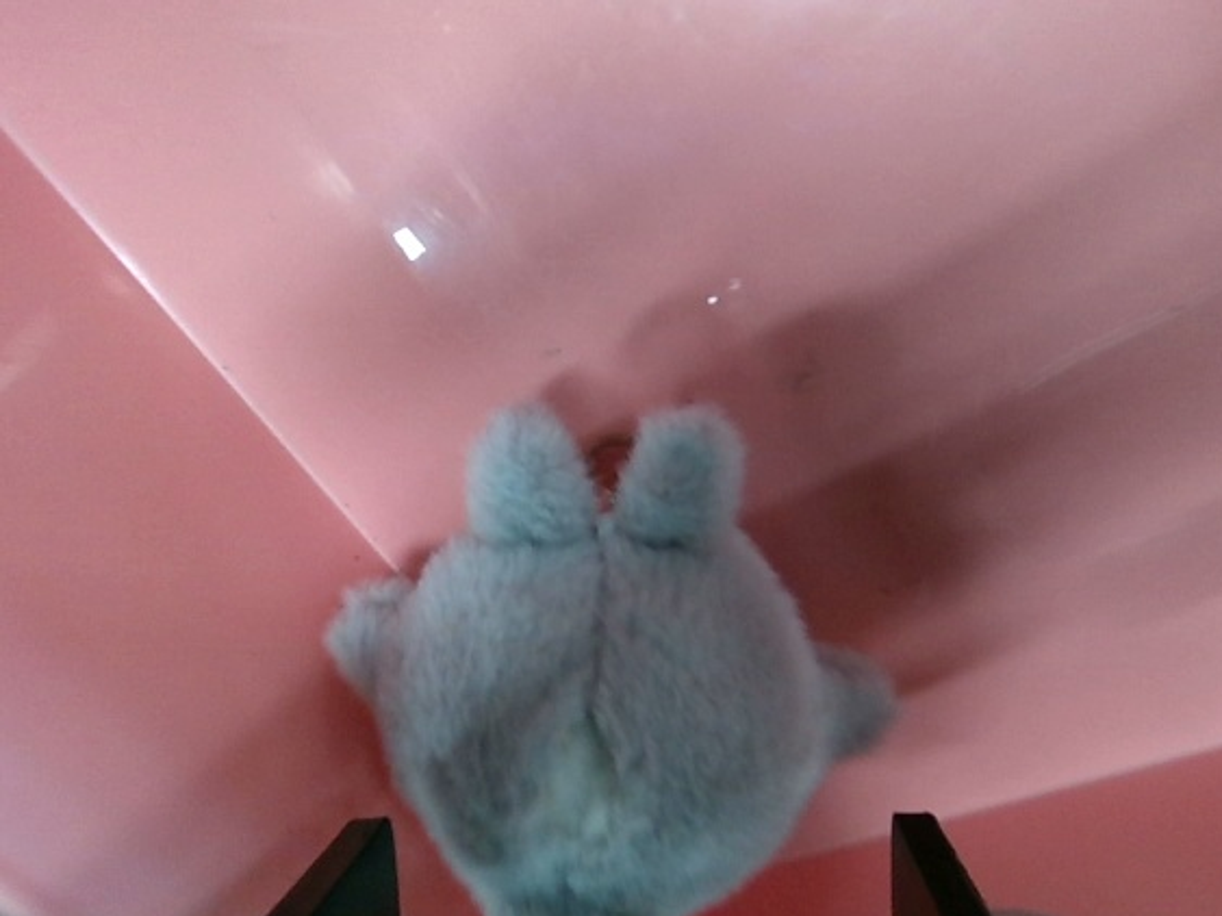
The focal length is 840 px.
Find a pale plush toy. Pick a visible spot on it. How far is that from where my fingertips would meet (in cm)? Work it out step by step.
Where the fingertips would meet: at (644, 830), depth ≈ 16.4 cm
Pale plush toy: at (615, 715), depth ≈ 14.1 cm
Forward = object depth − fingertip depth = 14.1 − 16.4 = -2.3 cm
Right of the fingertips ≈ -0.3 cm
Down from the fingertips ≈ -2.8 cm
Distance = √(forward² + right² + down²) = √((-2.3)² + (-0.3)² + (-2.8)²) = 3.6 cm
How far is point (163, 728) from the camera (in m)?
0.15
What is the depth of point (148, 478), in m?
0.17
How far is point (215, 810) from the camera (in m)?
0.16
